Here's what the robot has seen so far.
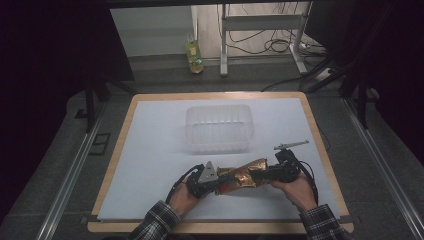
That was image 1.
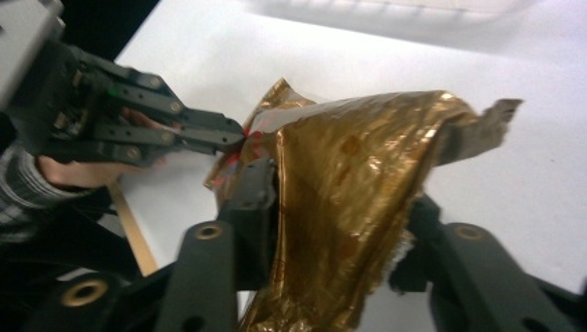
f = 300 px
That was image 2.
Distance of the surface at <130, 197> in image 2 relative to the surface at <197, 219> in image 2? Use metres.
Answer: Approximately 0.101 m.
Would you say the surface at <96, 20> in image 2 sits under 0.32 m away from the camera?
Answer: no
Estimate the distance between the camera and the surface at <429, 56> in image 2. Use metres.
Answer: It's 0.168 m away.
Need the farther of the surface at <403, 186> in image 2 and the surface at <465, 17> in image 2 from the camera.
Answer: The farther one is the surface at <465, 17> in image 2.
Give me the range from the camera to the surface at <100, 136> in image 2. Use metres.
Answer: That's 0.181 m.
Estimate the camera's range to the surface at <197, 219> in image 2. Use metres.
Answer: Its depth is about 0.222 m.
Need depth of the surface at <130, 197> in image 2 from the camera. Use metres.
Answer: Around 0.281 m.
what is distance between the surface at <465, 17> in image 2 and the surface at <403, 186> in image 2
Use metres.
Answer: They're about 0.148 m apart.
